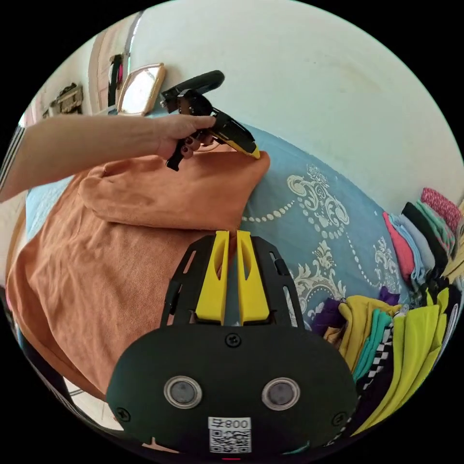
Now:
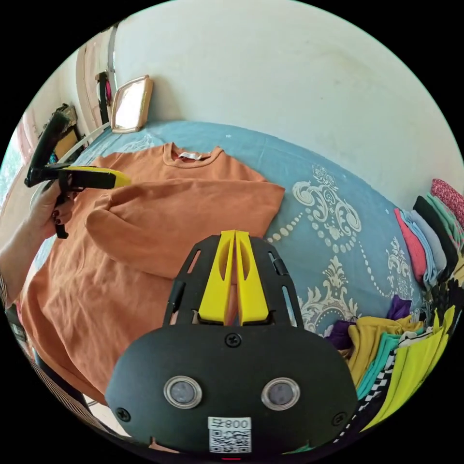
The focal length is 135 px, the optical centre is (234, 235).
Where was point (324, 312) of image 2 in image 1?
[314, 288]
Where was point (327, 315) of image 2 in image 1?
[318, 292]
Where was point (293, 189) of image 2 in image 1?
[287, 180]
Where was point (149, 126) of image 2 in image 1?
[155, 113]
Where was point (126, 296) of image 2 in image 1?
[120, 260]
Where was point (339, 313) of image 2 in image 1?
[328, 292]
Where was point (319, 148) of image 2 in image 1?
[314, 149]
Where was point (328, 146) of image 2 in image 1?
[323, 149]
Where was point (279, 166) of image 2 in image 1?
[276, 160]
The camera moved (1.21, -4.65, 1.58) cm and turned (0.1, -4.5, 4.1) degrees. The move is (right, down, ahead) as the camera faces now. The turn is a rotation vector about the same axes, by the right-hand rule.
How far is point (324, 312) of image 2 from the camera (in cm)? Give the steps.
Match in image 1: (314, 288)
Lens distortion: too large to triangulate
Depth: about 18.4 cm
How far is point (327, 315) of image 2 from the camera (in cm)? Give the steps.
Match in image 1: (318, 292)
Lens distortion: too large to triangulate
Depth: about 18.1 cm
